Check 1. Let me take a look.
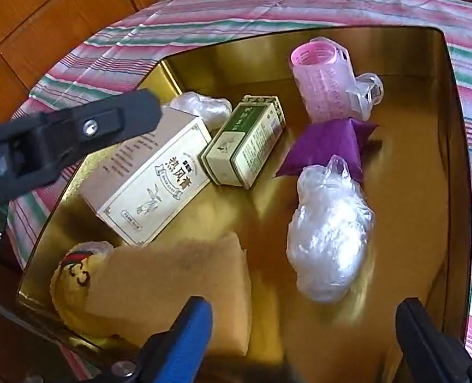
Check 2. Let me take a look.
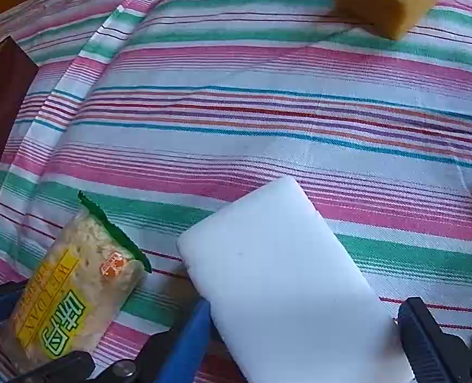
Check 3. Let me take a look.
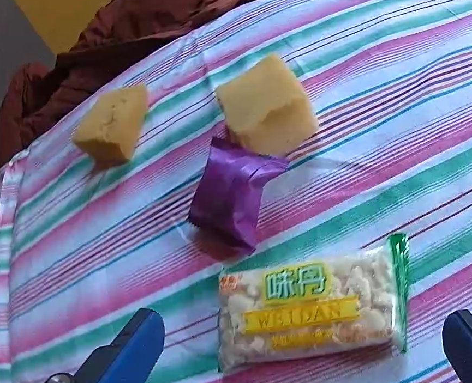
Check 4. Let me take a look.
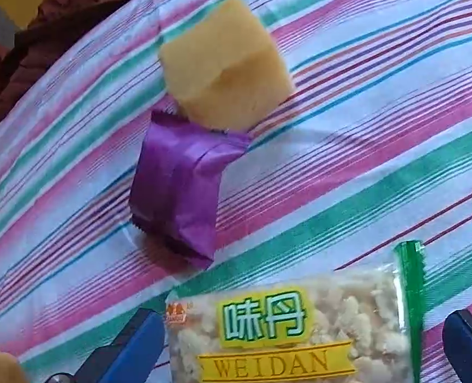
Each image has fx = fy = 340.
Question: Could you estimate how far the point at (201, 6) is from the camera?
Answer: 0.231 m

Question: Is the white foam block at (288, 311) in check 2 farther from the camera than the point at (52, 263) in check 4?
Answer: no

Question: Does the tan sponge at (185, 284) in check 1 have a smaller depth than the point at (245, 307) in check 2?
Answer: no

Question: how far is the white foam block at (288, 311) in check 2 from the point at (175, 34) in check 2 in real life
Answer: 0.219 m

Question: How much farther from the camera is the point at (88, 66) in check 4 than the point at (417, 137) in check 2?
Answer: 0.124 m

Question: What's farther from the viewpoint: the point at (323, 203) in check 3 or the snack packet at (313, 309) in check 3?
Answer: the point at (323, 203) in check 3

